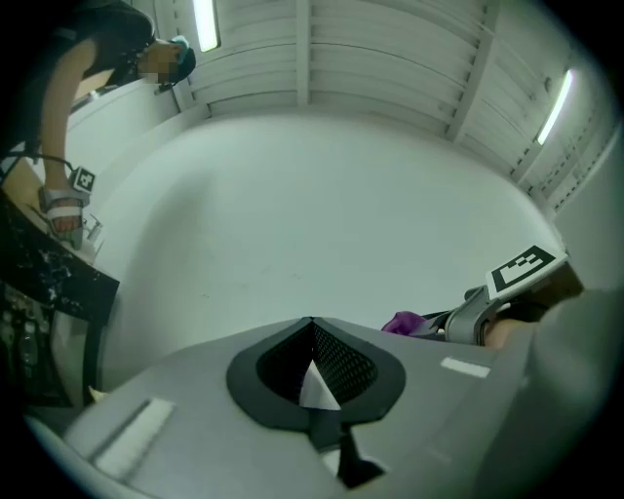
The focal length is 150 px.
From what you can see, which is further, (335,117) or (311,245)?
(335,117)

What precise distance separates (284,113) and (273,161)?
0.92m

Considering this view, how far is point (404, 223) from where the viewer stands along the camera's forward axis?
397 mm

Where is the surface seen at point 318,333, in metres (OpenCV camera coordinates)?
(0.004, 0.062, 0.096)

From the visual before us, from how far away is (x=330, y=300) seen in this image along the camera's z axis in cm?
29.0

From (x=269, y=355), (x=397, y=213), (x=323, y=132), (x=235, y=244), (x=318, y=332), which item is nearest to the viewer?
(x=269, y=355)

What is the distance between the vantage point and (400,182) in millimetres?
503

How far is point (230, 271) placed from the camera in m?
0.31

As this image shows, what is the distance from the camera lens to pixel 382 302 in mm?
288

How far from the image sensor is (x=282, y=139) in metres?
0.67

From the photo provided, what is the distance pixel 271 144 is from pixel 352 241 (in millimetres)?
648

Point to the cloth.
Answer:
[409,323]

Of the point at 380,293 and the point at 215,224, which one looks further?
the point at 215,224

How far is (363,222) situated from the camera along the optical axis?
0.39 meters

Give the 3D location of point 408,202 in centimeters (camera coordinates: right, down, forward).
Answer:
(32.8, -15.6, 44.7)

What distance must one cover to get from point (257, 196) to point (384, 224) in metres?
0.39

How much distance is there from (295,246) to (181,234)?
1.144 ft

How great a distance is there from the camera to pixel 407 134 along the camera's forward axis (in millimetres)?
923
